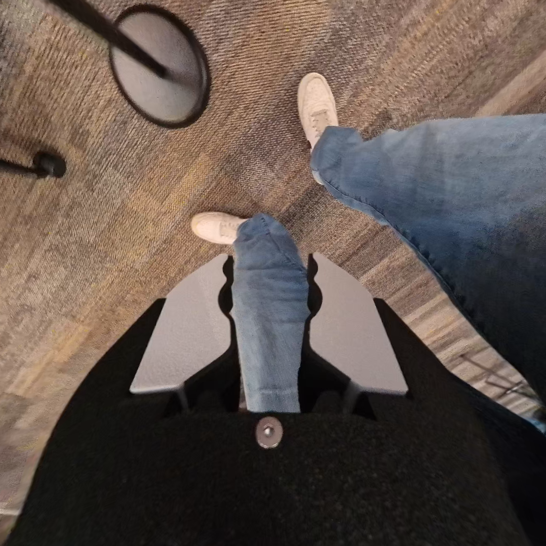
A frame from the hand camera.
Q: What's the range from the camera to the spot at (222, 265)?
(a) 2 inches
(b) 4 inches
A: b
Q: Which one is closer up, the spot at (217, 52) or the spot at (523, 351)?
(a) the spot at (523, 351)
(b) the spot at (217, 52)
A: a
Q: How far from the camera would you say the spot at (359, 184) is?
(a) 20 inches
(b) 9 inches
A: a
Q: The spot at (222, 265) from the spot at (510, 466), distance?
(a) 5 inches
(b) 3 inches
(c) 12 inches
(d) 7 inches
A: c
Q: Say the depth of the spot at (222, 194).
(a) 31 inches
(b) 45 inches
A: a
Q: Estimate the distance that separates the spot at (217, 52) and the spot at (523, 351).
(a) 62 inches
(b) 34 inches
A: b
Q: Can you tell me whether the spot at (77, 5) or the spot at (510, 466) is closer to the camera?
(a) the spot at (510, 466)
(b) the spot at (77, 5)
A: a
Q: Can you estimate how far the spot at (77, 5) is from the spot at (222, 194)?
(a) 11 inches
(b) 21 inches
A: b
